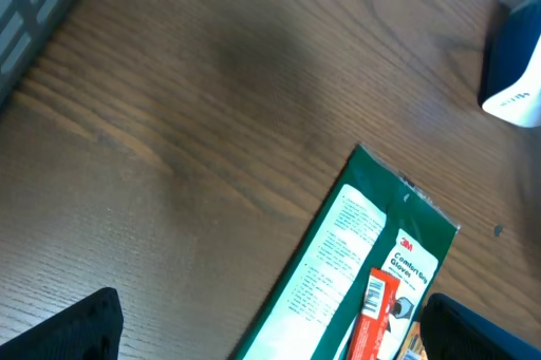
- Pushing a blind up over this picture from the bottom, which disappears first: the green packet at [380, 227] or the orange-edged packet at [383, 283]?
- The orange-edged packet
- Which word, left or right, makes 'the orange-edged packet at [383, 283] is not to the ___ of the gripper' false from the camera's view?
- Right
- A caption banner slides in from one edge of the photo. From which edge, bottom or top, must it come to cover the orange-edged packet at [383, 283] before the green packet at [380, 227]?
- Bottom
